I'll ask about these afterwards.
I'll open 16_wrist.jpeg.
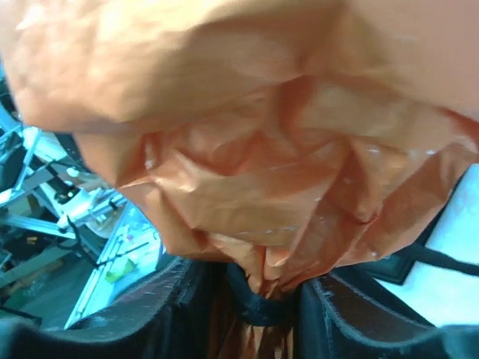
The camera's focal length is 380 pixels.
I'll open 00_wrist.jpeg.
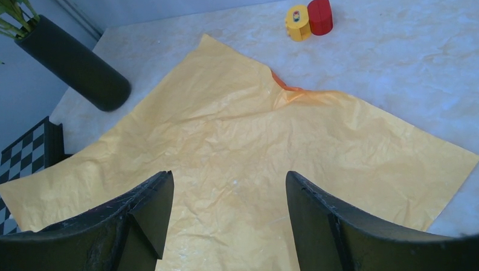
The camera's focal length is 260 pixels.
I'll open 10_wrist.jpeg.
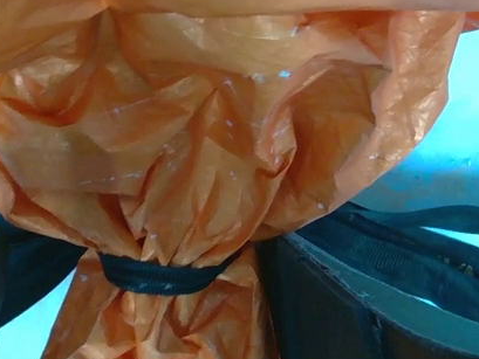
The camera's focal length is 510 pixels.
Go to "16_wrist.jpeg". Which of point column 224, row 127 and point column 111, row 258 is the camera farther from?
That's point column 111, row 258.
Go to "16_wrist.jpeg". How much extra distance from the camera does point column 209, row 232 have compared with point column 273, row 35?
by 2.7 centimetres
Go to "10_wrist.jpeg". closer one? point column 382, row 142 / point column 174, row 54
Point column 174, row 54.
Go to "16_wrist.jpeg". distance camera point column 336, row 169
I'd say 7.9 centimetres.
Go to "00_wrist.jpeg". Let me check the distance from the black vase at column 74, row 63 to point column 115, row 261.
It's about 55.1 centimetres.
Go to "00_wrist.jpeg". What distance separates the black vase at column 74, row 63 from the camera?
Depth: 50.9 centimetres.
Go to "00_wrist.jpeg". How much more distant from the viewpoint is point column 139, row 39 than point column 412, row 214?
It's 42.7 centimetres farther away.
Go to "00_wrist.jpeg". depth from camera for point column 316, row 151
Estimated at 37.0 centimetres.
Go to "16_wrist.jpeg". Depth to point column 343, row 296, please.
It's 8.8 centimetres away.
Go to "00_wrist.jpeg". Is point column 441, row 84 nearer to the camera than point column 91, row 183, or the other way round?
Going with point column 441, row 84.
